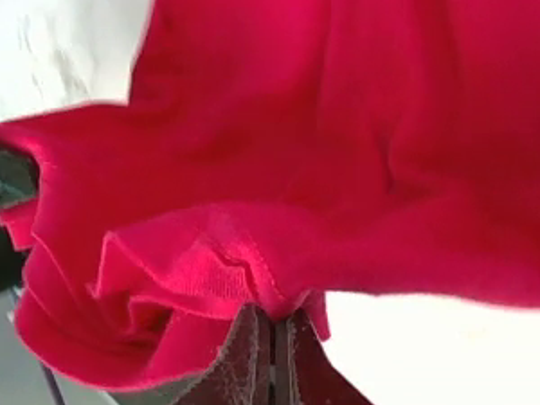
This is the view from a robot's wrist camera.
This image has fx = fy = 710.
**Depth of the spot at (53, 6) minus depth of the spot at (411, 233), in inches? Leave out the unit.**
7.7

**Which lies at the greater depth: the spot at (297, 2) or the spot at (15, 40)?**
spot at (15, 40)

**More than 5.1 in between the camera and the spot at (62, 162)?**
Yes

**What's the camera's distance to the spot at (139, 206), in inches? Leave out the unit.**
8.9

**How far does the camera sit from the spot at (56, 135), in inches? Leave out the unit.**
9.6

